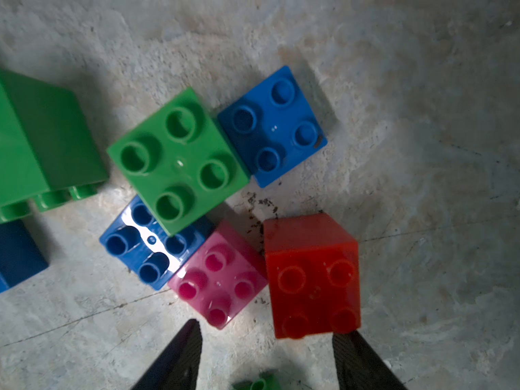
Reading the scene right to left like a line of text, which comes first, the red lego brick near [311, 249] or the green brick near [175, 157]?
The red lego brick.
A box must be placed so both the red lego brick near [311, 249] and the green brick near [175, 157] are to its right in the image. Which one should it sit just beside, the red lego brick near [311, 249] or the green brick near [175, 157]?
The green brick.
